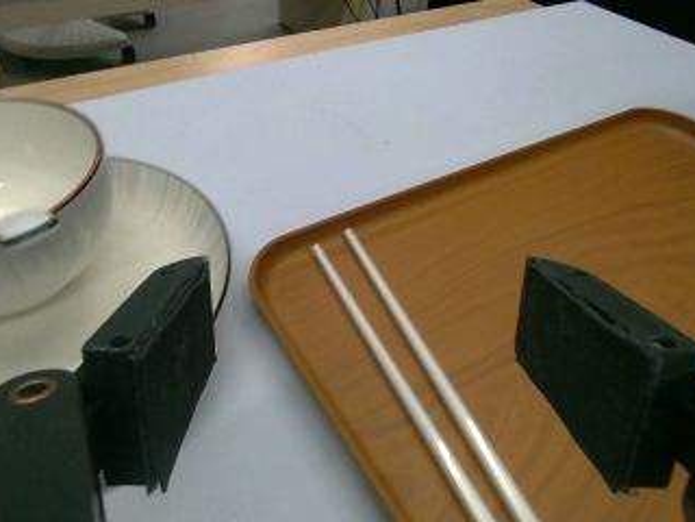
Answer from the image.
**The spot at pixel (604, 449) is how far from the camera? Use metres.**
0.077 metres

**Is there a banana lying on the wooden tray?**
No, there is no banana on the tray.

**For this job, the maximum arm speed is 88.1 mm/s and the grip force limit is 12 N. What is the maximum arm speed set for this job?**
The maximum arm speed is 88.1 mm/s.

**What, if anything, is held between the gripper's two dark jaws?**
Nothing

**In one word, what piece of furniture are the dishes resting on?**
Table

